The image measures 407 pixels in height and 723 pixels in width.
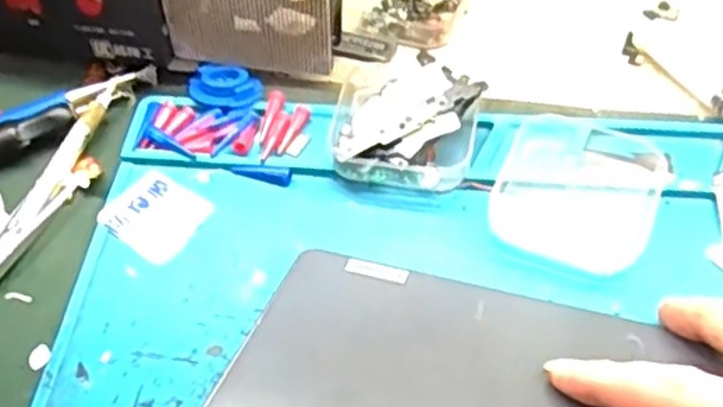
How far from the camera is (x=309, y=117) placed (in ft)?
1.22

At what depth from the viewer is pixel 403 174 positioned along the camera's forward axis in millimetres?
343

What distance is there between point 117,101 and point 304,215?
0.381 feet

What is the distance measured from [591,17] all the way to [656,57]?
1.63 inches

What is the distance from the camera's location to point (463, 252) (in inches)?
12.79

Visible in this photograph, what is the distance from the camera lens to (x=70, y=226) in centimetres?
33.9

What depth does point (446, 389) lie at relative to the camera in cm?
25.3

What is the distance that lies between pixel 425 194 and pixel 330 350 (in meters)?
0.11

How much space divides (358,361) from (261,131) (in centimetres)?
14.1

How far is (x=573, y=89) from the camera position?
0.39m

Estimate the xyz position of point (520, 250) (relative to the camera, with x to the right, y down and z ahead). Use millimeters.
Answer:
(65, 20, 327)

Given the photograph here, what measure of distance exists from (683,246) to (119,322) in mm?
232

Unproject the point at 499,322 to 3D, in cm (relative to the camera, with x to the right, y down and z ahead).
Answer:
(5.0, 4.4, 28.8)

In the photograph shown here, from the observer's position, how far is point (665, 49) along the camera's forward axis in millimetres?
407

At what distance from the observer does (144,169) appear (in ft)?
1.17

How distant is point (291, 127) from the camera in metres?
0.37

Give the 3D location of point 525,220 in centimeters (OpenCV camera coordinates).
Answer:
(6.8, 0.8, 33.2)

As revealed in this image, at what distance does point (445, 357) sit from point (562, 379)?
0.129 feet
